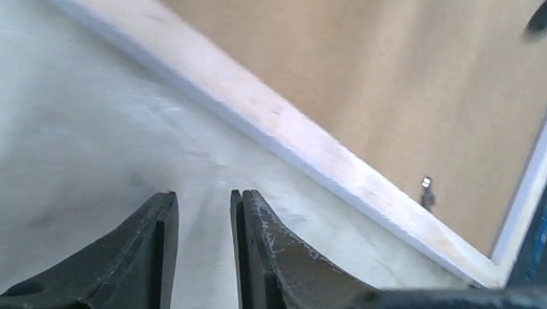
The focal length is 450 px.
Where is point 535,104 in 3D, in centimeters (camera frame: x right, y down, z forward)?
(16.8, -3.3, 30.5)

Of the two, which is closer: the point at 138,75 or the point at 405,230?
the point at 138,75

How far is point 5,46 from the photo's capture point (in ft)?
0.390

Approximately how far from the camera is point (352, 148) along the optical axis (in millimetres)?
205

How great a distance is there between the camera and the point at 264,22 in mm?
164

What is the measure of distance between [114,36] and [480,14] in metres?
0.212

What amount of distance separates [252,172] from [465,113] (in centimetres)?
13.9

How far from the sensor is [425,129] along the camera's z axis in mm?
236

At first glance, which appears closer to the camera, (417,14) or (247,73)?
(247,73)

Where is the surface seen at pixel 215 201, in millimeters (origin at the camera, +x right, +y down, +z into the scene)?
(-23, 18, 175)

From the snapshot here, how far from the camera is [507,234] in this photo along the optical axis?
0.981ft

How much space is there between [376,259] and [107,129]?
0.162 meters

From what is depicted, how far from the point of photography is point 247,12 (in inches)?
6.25

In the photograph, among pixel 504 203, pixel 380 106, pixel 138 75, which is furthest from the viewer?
pixel 504 203

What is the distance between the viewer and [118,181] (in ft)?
0.487

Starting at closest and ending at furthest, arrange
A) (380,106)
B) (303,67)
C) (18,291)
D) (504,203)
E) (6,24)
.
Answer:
(18,291)
(6,24)
(303,67)
(380,106)
(504,203)

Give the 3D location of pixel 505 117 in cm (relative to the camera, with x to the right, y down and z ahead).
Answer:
(13.9, -2.3, 28.4)

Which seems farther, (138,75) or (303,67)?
(303,67)

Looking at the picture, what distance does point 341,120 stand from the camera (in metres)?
0.197

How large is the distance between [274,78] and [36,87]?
0.083m

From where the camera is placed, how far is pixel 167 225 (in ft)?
0.379

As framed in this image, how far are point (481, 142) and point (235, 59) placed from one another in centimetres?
17.7

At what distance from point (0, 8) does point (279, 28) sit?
94 mm
